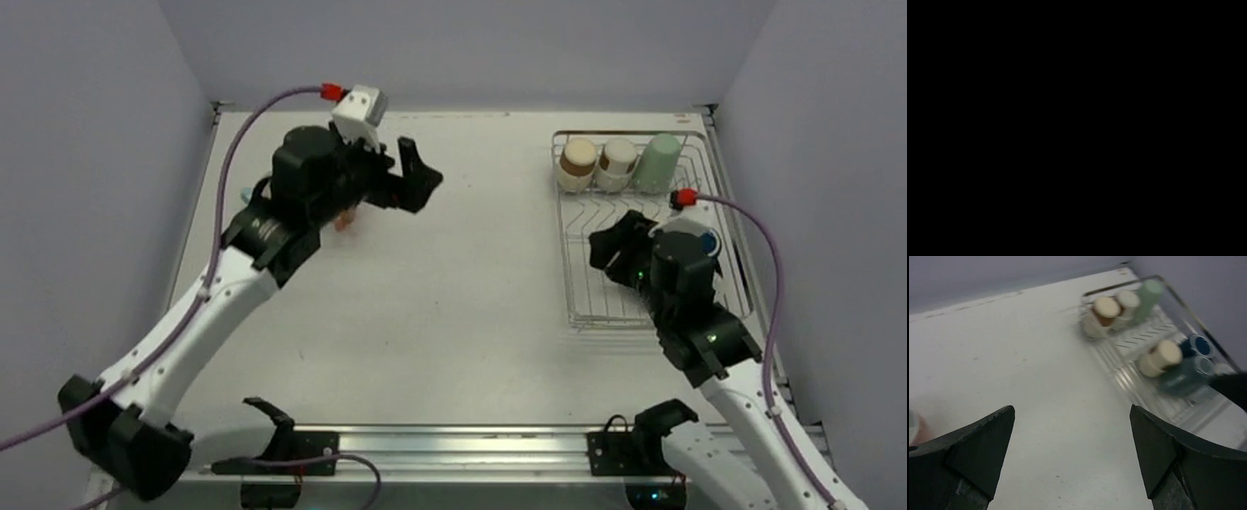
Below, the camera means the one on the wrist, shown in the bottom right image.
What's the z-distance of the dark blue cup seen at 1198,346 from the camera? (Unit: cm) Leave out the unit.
53.2

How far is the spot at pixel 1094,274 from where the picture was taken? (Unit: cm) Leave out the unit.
70.2

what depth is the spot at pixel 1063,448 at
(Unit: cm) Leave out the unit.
44.3

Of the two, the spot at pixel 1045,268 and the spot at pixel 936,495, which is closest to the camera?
spot at pixel 936,495

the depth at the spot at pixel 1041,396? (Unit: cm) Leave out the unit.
47.5

